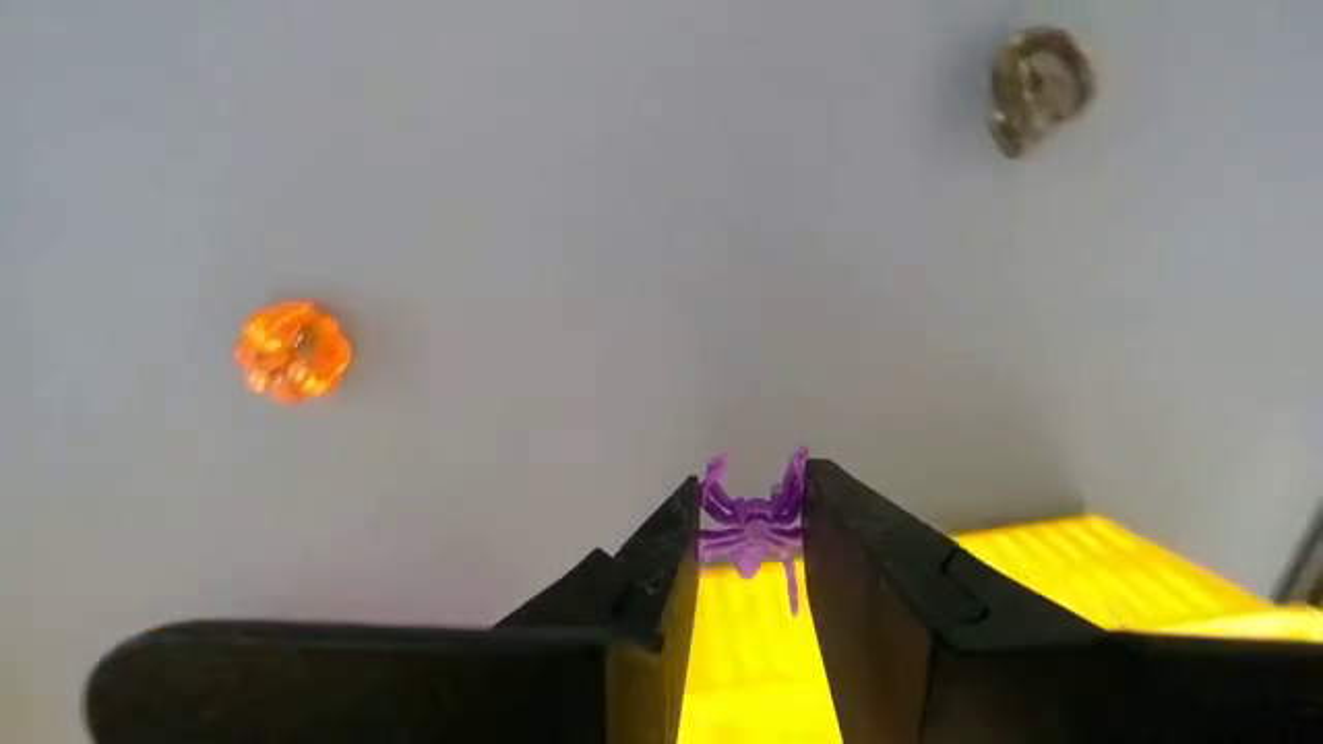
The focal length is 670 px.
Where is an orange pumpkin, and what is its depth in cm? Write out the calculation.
Position in the image: (290, 346)
Edges: (238, 364), (349, 337)
Size in pixels = √((349 - 238)² + (364 - 337)²) = 114 px
Physical size ≈ 2.6 cm
Depth = focal length × physical size / size in pixels = 670 × 2.6 / 114 = 15.3 cm
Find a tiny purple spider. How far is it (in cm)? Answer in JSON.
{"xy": [747, 519], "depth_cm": 10.5}
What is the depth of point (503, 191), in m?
0.152
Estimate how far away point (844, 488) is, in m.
0.092
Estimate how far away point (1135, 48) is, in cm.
14.9
